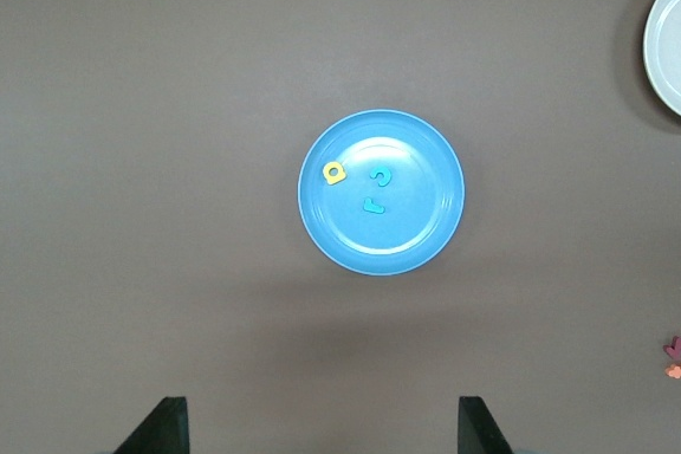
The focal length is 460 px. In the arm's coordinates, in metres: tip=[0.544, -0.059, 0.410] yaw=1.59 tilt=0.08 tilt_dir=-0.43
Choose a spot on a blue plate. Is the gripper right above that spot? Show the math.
Blue plate: pixel (415, 240)
Where the gripper would land: (357, 229)
Gap right in the image ≈ 0.072 m
Gap up in the image ≈ -0.015 m
Image right, in the arm's axes = (cos(yaw), sin(yaw)) = (cos(1.59), sin(1.59)) = (-0.019, 1.000)
Image up, in the arm's axes = (-sin(yaw), cos(yaw)) = (-1.000, -0.019)
Move = gap right × image right + gap up × image up = 0.072 × (-0.019, 1.000) + (-0.015) × (-1.000, -0.019) = (0.014, 0.072) m
Goal = tip + move = (0.544, -0.059) + (0.014, 0.072) = (0.558, 0.013) m
Distance to move = √(0.014² + 0.072²) = 0.073 m
Lined up (within 0.02 m)? 0.073 ≥ 0.02, so no
